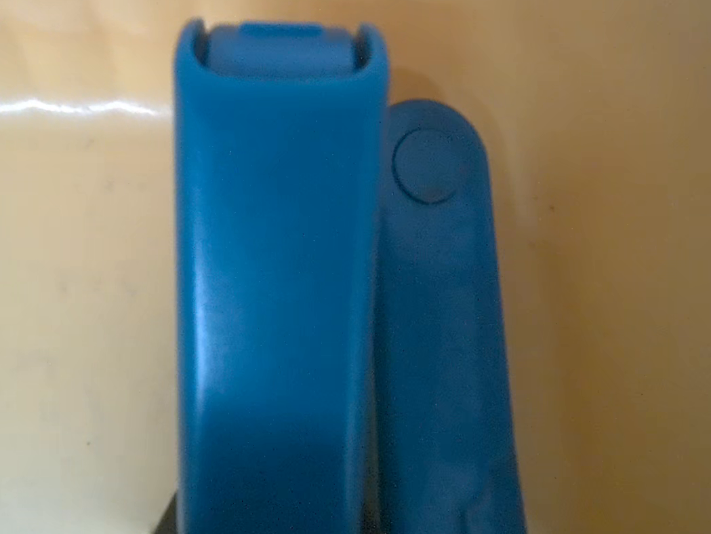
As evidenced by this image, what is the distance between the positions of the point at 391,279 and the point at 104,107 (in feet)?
0.27

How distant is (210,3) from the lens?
90 mm

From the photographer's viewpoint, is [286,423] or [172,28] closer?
[286,423]

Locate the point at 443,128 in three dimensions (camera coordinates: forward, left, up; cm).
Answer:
(10.6, -1.8, 2.9)

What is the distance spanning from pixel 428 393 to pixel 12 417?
0.10 metres

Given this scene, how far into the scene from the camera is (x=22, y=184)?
0.10 metres

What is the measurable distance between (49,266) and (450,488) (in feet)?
0.34

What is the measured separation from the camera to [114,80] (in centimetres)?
10.4

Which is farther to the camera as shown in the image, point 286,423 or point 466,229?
point 466,229

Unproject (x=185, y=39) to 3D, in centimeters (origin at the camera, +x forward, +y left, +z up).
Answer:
(5.2, 2.1, 2.6)

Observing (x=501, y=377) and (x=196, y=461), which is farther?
(x=501, y=377)

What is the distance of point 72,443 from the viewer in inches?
3.97

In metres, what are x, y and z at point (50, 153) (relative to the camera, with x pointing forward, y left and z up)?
(0.104, 0.079, 0.027)

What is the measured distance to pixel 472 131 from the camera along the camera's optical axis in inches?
4.23

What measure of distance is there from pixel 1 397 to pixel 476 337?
11.1 cm

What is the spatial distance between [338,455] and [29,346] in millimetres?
86

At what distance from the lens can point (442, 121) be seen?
0.11 meters

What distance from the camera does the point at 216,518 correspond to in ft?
0.20

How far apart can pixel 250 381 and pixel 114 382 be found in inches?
2.68

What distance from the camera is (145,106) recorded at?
11.0 centimetres

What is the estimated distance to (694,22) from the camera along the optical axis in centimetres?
8.4
